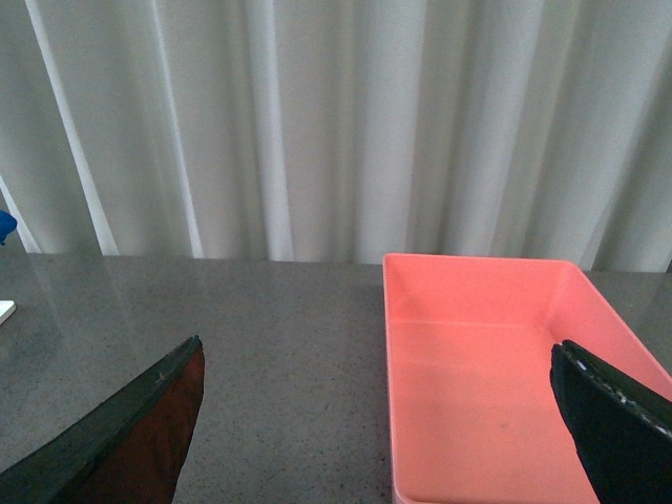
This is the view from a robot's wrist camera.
Of the two, point 370,384 and point 550,307, which is closest to the camera?
point 370,384

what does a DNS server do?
It translates domain names into IP addresses.

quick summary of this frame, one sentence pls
A wrist-camera view of an empty coral-pink bin on a dark grey surface, with a pale curtain behind it and two dark gripper fingers at the bottom edges.

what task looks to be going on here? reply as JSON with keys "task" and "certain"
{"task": "unclear, possibly moving items into or out of a container", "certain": false}

